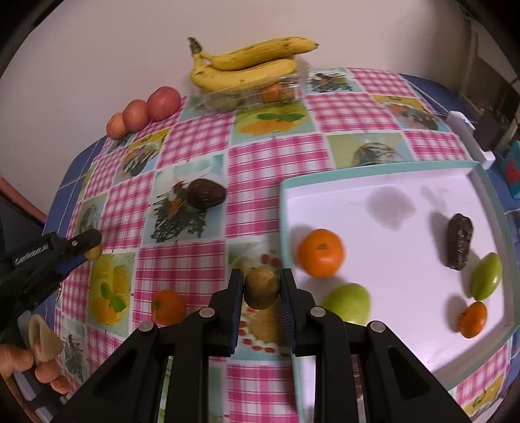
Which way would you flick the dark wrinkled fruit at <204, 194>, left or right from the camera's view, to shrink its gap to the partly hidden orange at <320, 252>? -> right
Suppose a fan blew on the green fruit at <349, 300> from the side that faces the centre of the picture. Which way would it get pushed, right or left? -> right
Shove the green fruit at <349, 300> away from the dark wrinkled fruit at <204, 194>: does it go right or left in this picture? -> right
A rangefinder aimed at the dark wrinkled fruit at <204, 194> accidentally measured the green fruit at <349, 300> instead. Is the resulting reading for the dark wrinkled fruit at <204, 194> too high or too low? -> too low
